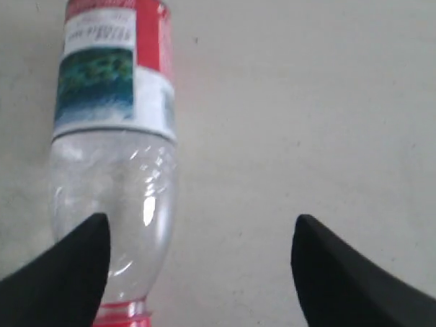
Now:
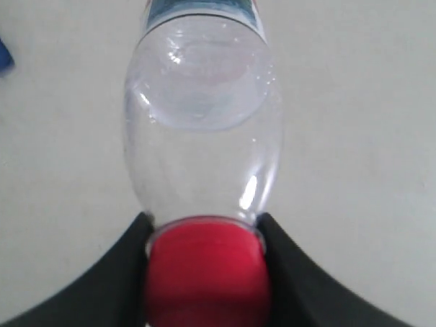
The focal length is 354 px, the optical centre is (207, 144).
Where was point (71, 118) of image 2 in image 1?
out of view
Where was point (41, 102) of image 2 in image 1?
out of view
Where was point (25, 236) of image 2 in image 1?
out of view
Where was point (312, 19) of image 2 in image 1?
out of view
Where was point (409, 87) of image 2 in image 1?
out of view
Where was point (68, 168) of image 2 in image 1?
out of view
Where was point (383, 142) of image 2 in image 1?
out of view
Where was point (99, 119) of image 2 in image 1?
out of view
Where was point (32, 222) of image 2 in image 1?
out of view
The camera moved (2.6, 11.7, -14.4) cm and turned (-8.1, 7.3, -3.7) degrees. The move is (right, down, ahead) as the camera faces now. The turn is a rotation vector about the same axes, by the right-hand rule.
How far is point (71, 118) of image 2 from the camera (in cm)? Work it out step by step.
Same point in image 1: out of view, so can't triangulate
Depth by eye ≈ 32.7 cm
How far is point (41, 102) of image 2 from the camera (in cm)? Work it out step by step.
Same point in image 1: out of view, so can't triangulate
Depth by eye ≈ 32.3 cm
